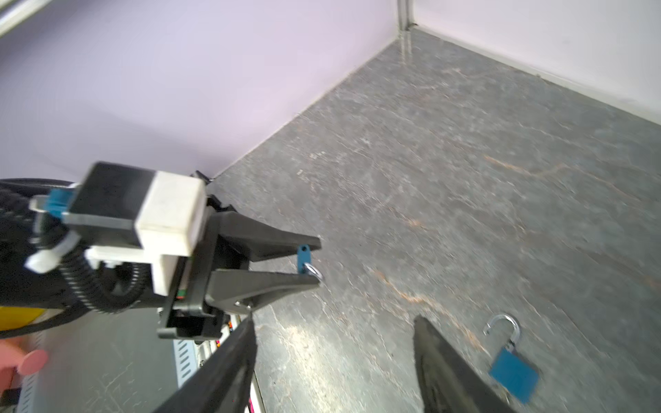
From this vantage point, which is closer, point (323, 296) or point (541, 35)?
point (323, 296)

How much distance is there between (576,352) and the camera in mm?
266

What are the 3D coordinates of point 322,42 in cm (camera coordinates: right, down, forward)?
(-3.2, -38.6, 61.2)

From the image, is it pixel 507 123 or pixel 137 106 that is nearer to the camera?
pixel 507 123

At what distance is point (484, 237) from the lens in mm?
348

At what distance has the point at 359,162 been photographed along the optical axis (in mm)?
489

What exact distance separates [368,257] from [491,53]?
49.8 centimetres

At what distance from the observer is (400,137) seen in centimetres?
48.5

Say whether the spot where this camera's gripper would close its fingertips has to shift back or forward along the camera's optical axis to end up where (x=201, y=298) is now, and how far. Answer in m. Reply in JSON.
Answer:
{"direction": "forward", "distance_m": 0.062}

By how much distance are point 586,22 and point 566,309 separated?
423mm

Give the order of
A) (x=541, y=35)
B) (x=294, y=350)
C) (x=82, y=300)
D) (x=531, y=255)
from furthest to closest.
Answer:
1. (x=541, y=35)
2. (x=294, y=350)
3. (x=531, y=255)
4. (x=82, y=300)

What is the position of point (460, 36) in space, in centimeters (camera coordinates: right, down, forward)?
(30.2, -36.4, 55.7)

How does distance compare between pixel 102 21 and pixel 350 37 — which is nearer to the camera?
pixel 102 21

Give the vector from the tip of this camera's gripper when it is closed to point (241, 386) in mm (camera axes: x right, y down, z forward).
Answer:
(-32, 11, -13)

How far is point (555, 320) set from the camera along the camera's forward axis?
0.283 metres

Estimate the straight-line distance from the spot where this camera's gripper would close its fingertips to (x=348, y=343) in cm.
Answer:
29.1

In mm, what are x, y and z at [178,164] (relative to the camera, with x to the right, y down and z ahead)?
(-420, -86, 621)

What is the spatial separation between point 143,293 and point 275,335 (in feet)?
0.847

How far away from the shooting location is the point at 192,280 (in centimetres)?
16.3

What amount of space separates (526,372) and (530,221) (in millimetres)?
186

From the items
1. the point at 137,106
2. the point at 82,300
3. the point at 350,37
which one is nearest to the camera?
the point at 82,300

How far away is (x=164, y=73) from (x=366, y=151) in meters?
0.454

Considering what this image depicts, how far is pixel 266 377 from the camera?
0.357 m

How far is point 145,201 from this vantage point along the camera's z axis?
0.107 m

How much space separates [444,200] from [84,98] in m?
0.705

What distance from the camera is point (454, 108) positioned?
47.4 cm

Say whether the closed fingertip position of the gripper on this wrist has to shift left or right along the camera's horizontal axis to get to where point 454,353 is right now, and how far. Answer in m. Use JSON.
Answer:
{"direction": "right", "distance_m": 0.039}
